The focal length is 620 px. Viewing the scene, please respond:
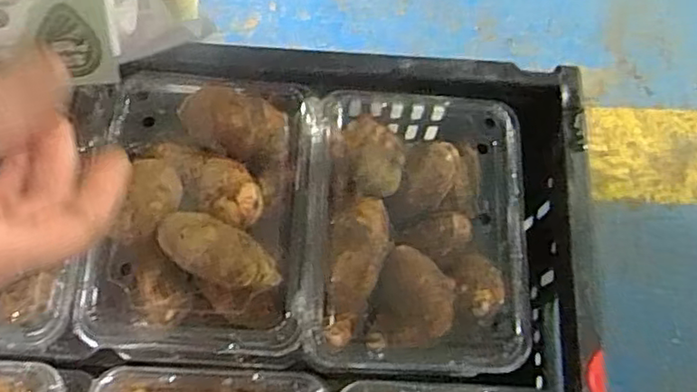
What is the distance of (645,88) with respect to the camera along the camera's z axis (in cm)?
84.3

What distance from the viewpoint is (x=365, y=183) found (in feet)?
1.242

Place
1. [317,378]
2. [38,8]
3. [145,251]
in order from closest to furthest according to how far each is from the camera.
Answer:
[38,8]
[317,378]
[145,251]

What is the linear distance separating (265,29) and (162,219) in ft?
1.726

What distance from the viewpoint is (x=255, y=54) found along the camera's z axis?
1.336 feet

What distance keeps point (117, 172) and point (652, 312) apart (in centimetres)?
66.0

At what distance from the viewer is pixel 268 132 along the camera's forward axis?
15.43 inches

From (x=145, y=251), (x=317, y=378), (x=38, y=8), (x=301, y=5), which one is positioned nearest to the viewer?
(x=38, y=8)

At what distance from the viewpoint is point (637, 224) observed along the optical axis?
759mm

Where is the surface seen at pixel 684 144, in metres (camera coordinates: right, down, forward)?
(0.442, -0.068, 0.806)

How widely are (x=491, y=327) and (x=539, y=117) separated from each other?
14.0cm

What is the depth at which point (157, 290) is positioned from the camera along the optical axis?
1.280 ft

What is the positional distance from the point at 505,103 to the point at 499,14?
1.673ft

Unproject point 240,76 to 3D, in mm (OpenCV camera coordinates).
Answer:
(-70, -78, 403)

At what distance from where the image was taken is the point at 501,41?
0.853 meters

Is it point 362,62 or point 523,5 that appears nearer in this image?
point 362,62

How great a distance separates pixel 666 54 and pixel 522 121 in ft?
1.968

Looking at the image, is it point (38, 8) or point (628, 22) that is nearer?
point (38, 8)

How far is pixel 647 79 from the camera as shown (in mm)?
858

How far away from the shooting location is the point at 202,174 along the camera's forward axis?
39.0 centimetres

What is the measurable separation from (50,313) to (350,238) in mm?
178

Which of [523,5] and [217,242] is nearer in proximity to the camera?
[217,242]

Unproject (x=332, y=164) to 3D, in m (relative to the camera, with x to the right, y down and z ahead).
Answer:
(-0.010, -0.019, 0.382)
